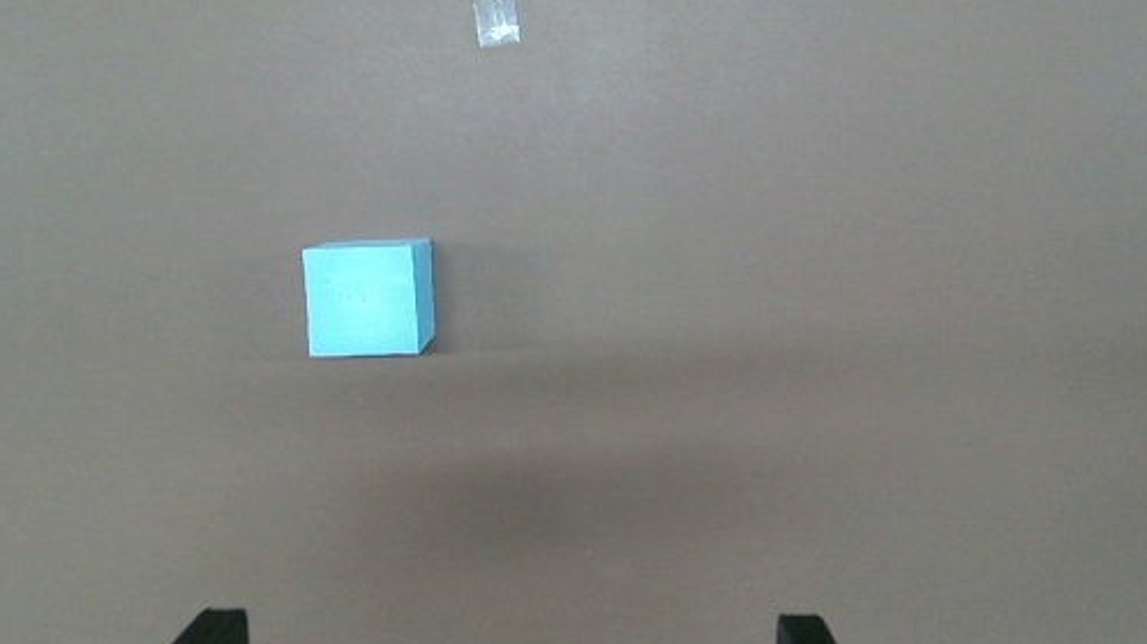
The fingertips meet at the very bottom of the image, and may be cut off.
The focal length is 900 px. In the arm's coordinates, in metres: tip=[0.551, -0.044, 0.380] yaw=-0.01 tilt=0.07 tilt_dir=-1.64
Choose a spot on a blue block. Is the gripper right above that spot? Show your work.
Blue block: at (368, 289)
Spot straight below the gripper: (558, 294)
Error right in the image: about -0.101 m
Error up in the image: about 0.014 m
Image right, in the arm's axes = (cos(yaw), sin(yaw)) = (cos(-0.01), sin(-0.01)) = (1.000, -0.010)
Image up, in the arm's axes = (-sin(yaw), cos(yaw)) = (0.010, 1.000)
Move = error right * image right + error up * image up = -0.101 * (1.000, -0.010) + 0.014 * (0.010, 1.000) = (-0.101, 0.015) m
Goal = tip + move = (0.551, -0.044) + (-0.101, 0.015) = (0.450, -0.029) m
Length of the move = sqrt((-0.101)^2 + 0.015^2) = 0.102 m
Lined up (within 0.02 m)? 0.102 >= 0.02, so no
